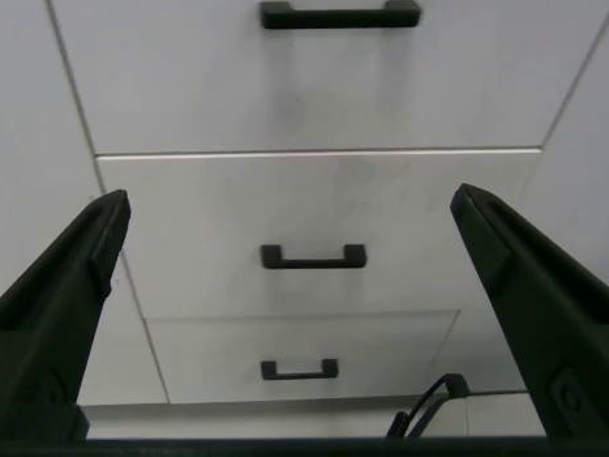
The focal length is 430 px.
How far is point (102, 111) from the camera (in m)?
0.312
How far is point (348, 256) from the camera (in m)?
0.407
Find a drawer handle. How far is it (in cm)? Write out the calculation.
Pixel: (399, 15)
Edge pixels: (260, 15), (420, 14)
Size in pixels = √((420 - 260)² + (15 - 14)²) = 160 px
True size ≈ 9.9 cm
Depth = focal length · true size / size in pixels = 430 · 9.9 / 160 = 26.6 cm
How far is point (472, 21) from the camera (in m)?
0.273
